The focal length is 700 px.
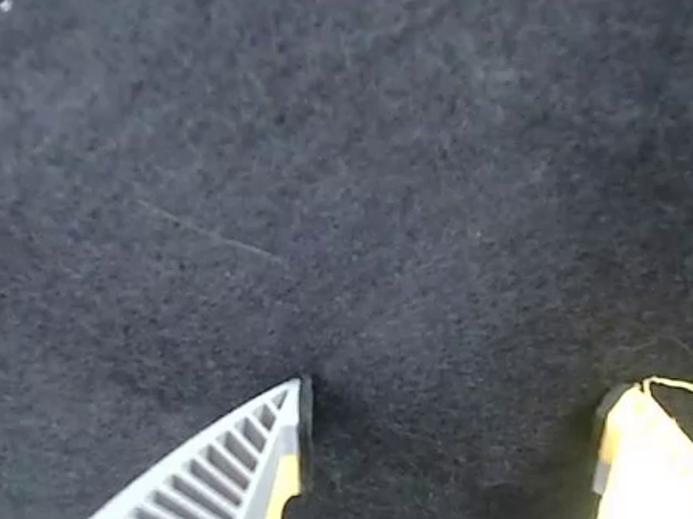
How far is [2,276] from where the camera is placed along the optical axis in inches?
5.83

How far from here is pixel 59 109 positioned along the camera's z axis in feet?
0.44

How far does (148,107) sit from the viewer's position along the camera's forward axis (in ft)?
0.43

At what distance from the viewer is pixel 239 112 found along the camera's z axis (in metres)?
0.13

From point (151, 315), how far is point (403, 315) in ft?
0.17

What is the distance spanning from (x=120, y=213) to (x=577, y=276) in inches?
3.47

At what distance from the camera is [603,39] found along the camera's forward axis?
117 mm

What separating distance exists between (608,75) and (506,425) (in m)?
0.07

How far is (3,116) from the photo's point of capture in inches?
5.35

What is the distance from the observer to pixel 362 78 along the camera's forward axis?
12.3 centimetres

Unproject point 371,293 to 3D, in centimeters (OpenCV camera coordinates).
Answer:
(0.5, 0.7, 13.4)

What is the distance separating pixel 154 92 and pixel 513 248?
0.232ft

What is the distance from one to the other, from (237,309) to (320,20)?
5.7cm

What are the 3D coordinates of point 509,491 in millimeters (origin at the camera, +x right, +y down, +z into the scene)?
(33, 47, 142)

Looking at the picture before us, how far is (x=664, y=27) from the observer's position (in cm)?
11.5

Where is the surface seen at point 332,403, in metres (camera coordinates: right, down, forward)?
(-0.003, 0.029, 0.141)

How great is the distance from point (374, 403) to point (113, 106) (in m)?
0.07

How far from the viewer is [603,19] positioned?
0.12m
